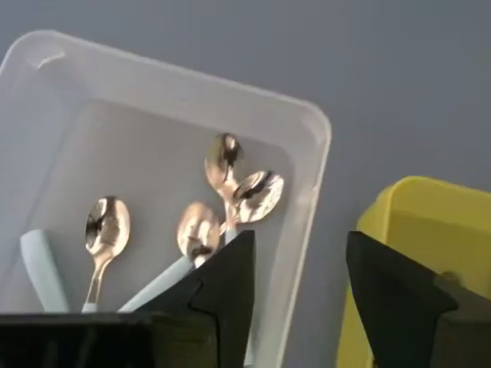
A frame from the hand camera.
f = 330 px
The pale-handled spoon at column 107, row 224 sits 0.171 m from the gripper's fingertips.
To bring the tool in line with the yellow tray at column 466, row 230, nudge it right.
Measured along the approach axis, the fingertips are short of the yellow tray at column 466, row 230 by 0.137 m.
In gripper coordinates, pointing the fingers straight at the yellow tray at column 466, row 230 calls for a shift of 0.143 m right and 0.065 m down.
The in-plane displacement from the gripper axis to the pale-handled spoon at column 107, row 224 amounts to 0.124 m left and 0.046 m down.
